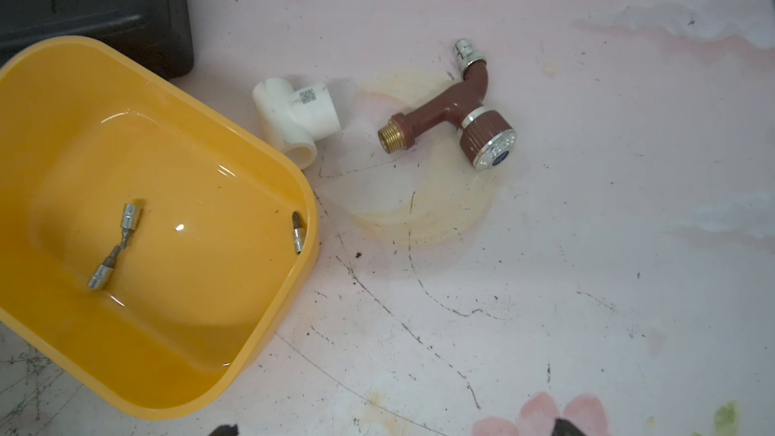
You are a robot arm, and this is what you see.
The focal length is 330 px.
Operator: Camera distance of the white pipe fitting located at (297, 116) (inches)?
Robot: 9.8 in.
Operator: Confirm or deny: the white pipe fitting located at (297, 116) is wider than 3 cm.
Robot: Yes.
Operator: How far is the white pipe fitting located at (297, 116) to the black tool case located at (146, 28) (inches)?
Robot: 4.9 in.
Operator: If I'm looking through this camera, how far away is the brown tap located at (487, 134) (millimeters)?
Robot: 245 mm.
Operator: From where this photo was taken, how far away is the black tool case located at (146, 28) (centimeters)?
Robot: 24.2 cm.
